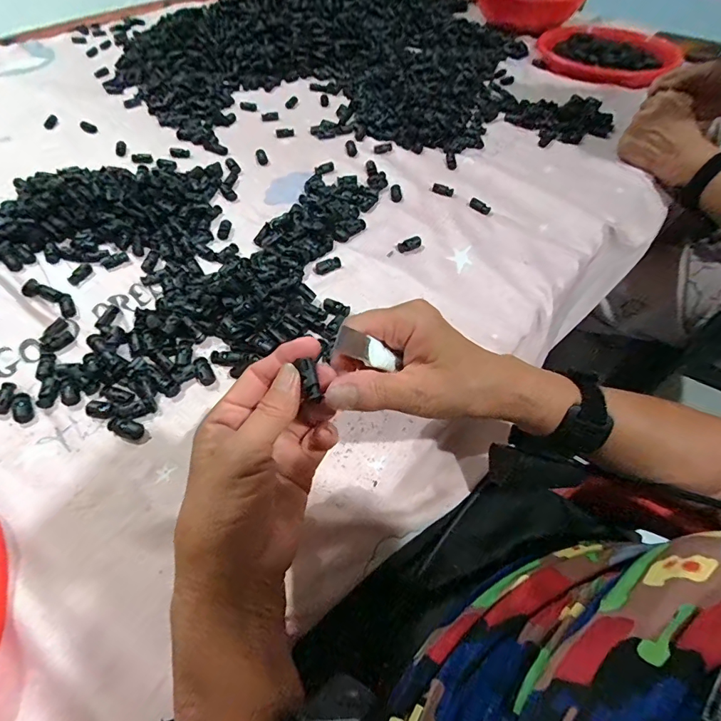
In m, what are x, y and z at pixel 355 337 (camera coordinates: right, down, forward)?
(-0.003, -0.014, 0.248)

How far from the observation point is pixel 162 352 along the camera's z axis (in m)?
0.385

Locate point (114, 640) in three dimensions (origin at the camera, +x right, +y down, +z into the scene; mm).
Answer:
(-151, 172, 258)

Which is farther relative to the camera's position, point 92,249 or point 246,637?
point 92,249

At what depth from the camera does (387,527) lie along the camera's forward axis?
312 mm

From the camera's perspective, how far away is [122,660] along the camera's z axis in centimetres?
25.1

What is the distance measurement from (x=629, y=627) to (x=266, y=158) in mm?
616

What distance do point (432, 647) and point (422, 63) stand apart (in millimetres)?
767

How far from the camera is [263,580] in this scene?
0.718 feet

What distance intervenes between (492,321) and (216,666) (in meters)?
0.351

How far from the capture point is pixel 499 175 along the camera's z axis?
0.571 metres

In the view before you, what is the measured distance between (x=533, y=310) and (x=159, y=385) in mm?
364

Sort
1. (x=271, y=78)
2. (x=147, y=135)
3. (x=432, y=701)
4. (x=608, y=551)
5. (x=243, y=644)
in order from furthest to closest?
(x=271, y=78)
(x=147, y=135)
(x=608, y=551)
(x=432, y=701)
(x=243, y=644)

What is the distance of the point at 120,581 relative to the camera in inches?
11.06

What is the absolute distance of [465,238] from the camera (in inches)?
19.18

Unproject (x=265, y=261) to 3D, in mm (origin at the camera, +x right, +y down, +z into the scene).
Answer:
(-100, -104, 445)

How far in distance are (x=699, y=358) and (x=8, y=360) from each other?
0.831 meters

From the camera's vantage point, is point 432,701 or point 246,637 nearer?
point 246,637

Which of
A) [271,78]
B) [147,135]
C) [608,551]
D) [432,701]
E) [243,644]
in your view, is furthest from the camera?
[271,78]

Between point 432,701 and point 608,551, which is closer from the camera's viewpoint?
point 432,701

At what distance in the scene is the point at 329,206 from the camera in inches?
20.28

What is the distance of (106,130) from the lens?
0.628 metres

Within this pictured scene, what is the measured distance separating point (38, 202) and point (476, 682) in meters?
0.613
